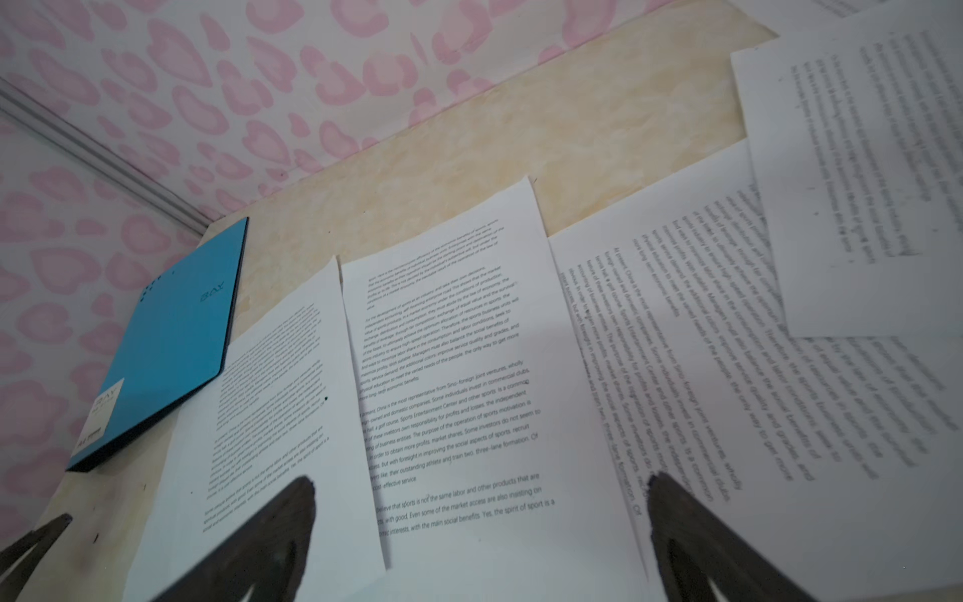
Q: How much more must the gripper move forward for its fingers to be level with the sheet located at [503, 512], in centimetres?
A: Roughly 5.5 cm.
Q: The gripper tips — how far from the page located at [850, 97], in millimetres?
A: Roughly 296 mm.
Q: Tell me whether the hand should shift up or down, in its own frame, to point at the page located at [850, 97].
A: Up.
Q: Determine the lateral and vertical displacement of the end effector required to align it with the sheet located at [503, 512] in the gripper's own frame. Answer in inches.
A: Right 0.6 in / down 3.6 in.
